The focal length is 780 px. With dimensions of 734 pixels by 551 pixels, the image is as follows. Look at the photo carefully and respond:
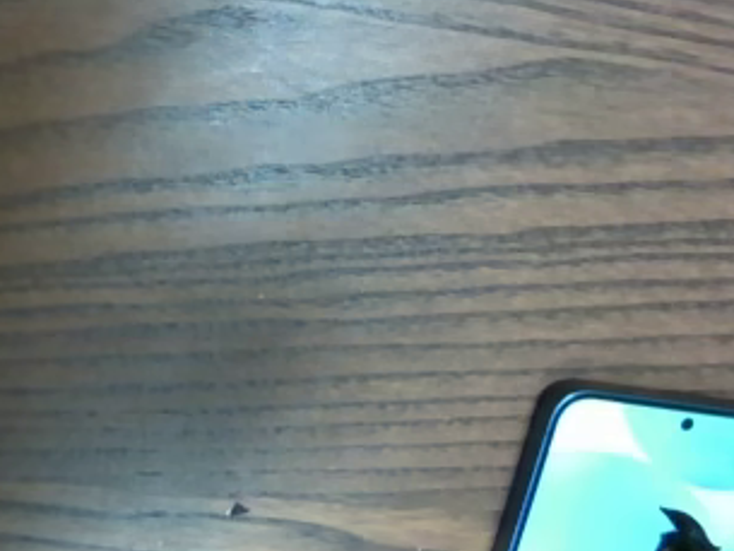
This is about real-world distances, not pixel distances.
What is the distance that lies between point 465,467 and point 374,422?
0.030 m

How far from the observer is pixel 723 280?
0.742 feet

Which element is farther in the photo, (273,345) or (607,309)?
(607,309)

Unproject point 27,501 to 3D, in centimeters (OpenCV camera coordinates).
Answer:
(-8.6, 5.8, 18.5)

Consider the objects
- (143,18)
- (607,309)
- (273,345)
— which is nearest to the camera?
(143,18)

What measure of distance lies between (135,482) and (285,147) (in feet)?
0.302

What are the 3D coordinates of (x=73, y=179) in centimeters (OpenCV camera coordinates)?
(-6.7, -2.2, 17.0)

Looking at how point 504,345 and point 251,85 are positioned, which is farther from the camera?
point 504,345

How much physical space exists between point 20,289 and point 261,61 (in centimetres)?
7.7

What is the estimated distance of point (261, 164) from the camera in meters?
0.183

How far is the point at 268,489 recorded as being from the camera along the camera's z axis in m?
0.203

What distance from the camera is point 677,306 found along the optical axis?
224mm

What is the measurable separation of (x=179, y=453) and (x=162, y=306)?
0.129 ft

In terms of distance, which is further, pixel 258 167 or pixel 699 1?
pixel 699 1

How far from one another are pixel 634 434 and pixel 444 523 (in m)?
0.055

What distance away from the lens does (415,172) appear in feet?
0.637

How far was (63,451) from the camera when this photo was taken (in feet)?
0.605

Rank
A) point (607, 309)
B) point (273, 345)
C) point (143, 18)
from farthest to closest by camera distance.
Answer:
point (607, 309) > point (273, 345) > point (143, 18)

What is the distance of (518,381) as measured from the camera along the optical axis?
8.51 inches

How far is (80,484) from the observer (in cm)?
18.8

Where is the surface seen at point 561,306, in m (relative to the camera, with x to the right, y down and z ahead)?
(0.049, 0.008, 0.214)

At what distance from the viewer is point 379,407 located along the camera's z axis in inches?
8.13
